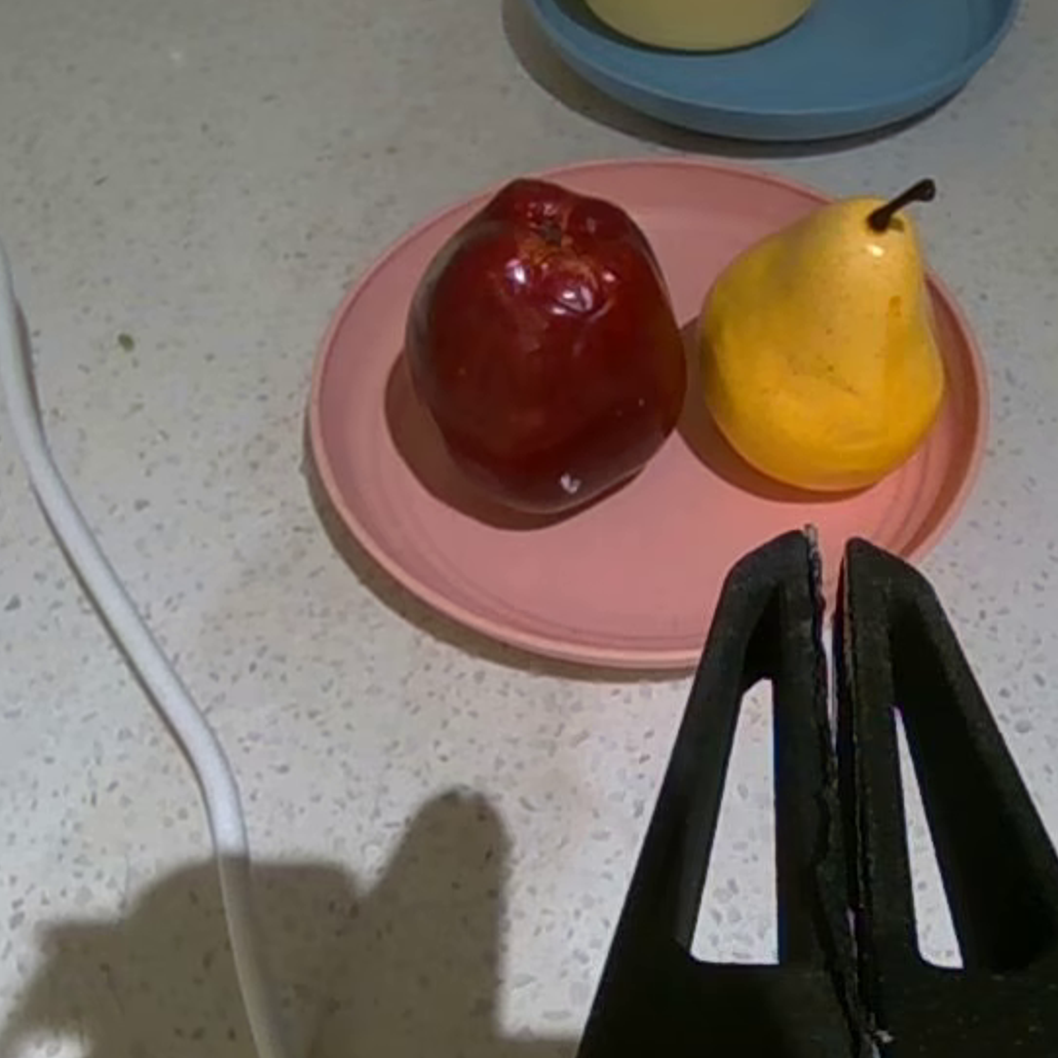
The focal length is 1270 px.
**From the camera's view, does the yellow pear sit to the right or to the left of the red apple?**
Right

**The pink plate at (585, 587) is the target. Which way does the yellow pear have to move in the image to reach it, right or left?**
Left

**On screen, must the pink plate at (585, 587) move down or up to reach the yellow pear?**
Up

**Can you confirm whether the red apple is wider than 5 centimeters? True or false?**
True

**Looking at the picture, is the red apple down or up from the pink plate at (585, 587)? Just say which.**
Up

